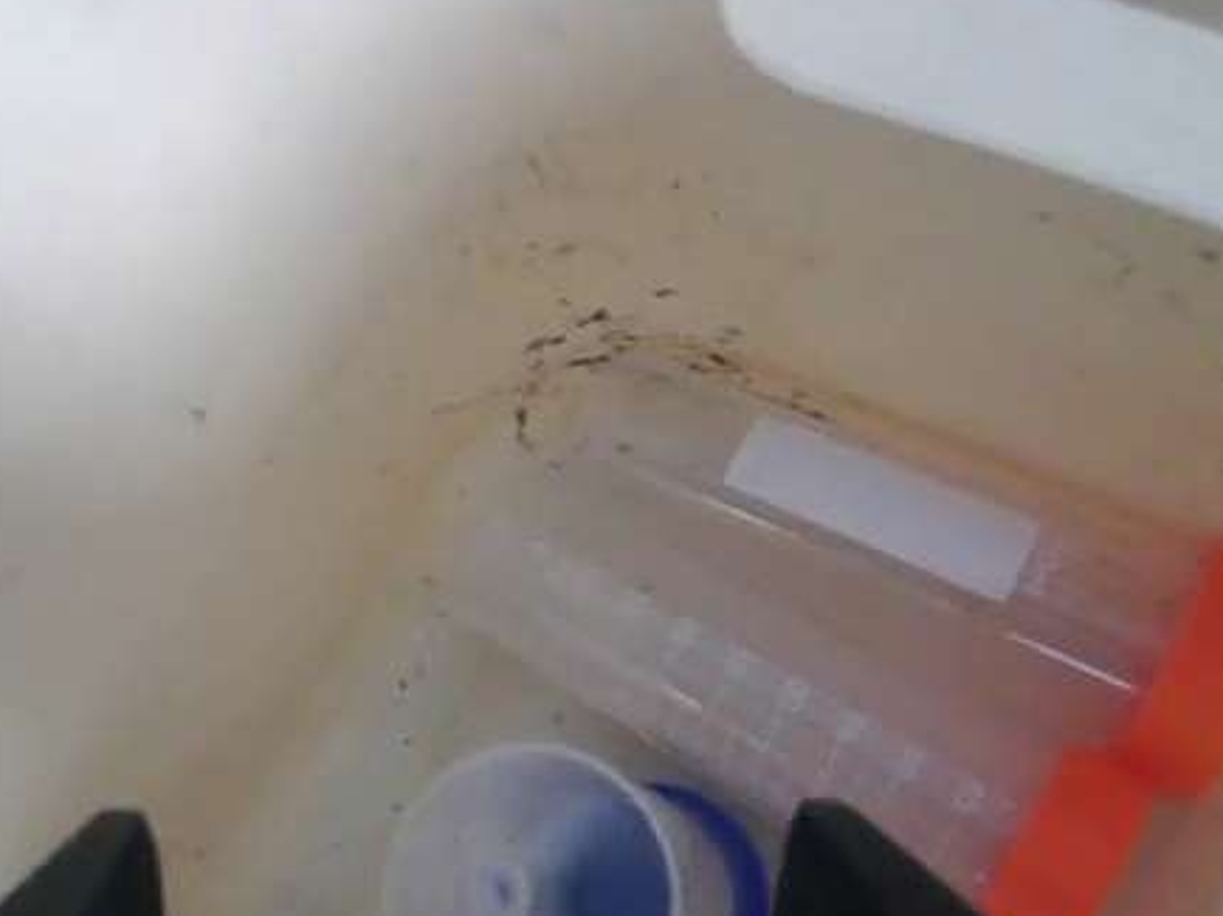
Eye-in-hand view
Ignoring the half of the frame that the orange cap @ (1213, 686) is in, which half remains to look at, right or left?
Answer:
Left
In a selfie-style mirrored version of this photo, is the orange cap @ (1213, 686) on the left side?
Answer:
Yes
